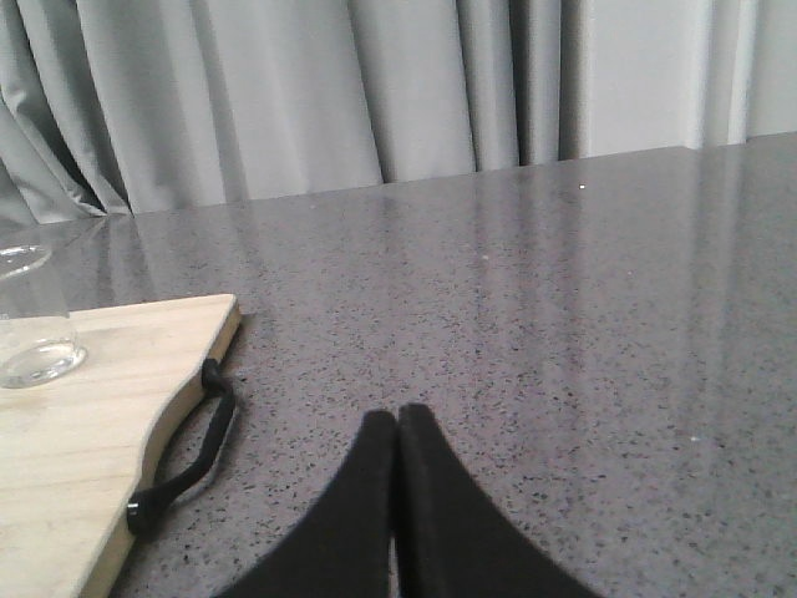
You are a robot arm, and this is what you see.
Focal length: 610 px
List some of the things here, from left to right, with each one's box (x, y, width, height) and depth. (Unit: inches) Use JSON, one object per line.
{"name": "clear glass", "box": [0, 245, 86, 144], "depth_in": 12.5}
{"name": "wooden tray", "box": [0, 295, 240, 303], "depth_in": 10.1}

